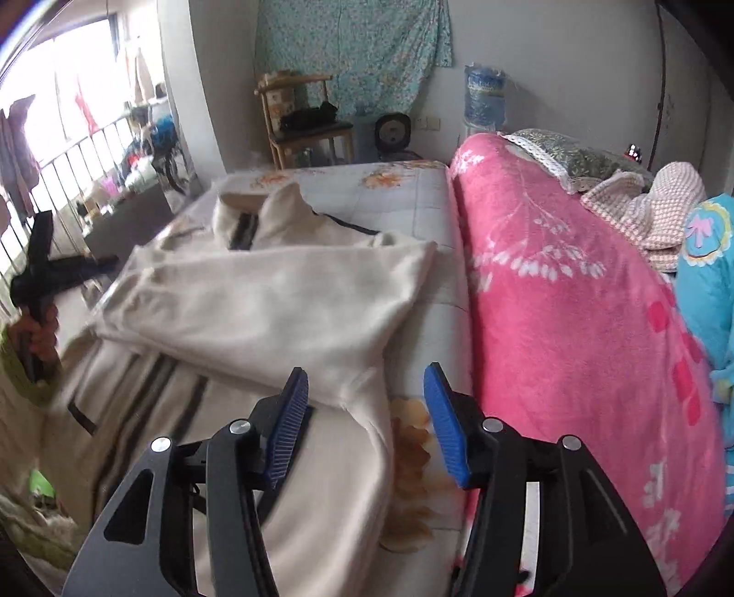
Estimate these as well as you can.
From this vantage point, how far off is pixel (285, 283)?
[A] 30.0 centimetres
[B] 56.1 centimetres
A
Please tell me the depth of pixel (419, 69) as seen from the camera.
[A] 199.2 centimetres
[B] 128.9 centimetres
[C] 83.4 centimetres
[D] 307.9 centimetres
B
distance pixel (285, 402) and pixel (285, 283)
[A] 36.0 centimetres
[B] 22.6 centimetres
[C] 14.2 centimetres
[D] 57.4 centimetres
B
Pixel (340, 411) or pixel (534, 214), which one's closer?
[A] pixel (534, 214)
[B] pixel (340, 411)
B
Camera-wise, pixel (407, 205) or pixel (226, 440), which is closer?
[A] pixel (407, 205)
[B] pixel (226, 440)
B
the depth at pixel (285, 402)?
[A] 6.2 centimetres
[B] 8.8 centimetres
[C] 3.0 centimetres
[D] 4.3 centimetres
B
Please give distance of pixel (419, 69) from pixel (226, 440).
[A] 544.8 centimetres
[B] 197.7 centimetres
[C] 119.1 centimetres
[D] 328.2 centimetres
B
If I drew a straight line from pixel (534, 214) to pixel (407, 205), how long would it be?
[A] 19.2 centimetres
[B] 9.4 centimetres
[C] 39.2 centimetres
A
